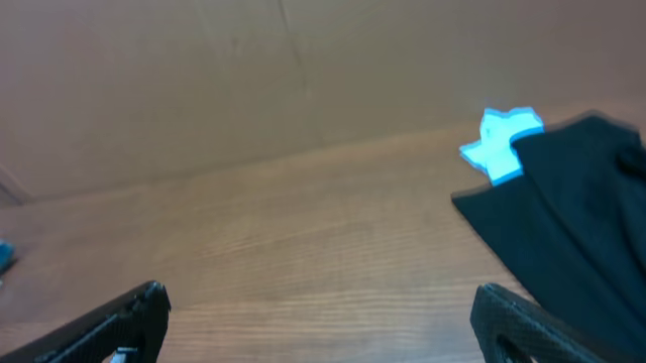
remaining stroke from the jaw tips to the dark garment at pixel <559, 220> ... 0.250 metres.
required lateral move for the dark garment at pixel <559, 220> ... Right.
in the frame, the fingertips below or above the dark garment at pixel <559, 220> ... Below.
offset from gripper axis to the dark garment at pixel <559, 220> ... Right by 0.273 metres, down by 0.125 metres.
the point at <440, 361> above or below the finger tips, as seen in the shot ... Below.
